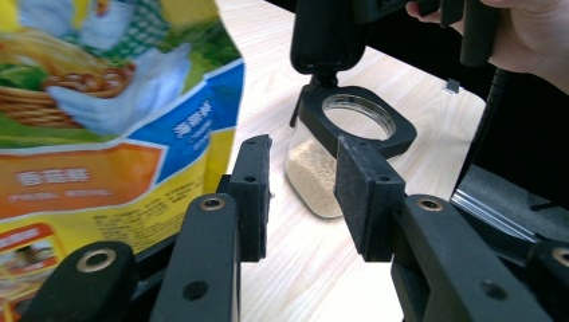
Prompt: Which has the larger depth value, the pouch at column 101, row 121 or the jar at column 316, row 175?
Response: the jar

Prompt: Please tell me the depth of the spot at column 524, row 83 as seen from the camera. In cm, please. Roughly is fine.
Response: about 104 cm

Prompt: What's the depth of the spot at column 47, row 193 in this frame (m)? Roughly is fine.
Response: about 0.10 m

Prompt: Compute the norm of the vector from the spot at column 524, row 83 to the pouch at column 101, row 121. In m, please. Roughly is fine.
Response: about 1.35 m

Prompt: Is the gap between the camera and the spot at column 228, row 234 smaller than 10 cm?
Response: yes

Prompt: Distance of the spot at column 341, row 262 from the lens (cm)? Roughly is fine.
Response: about 22 cm

